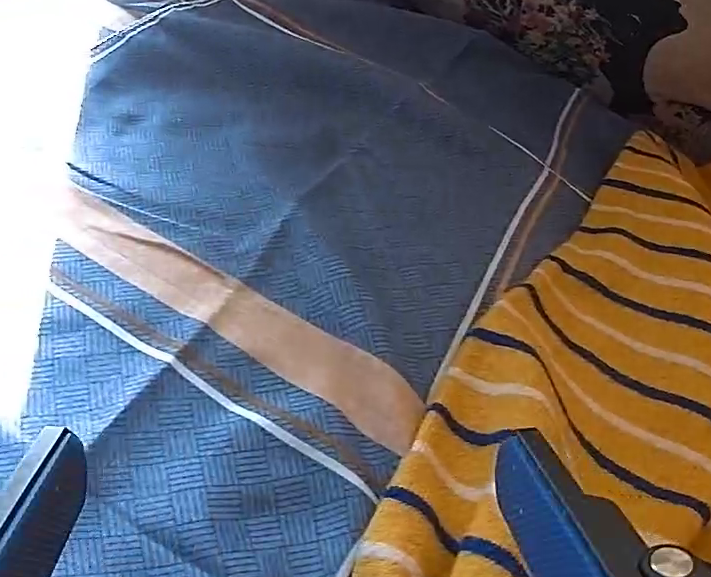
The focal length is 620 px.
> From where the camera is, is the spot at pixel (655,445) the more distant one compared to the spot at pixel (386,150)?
no
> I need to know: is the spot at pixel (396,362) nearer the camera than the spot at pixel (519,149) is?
yes
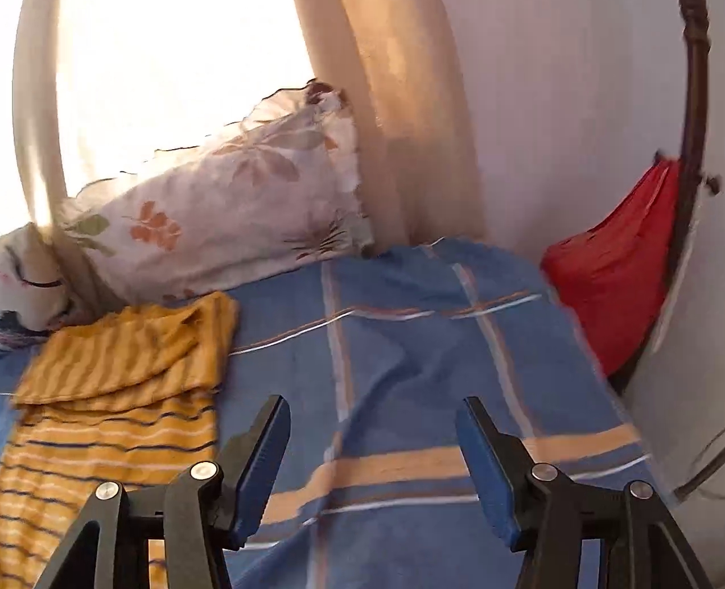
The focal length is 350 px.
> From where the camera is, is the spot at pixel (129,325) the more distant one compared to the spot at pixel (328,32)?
yes
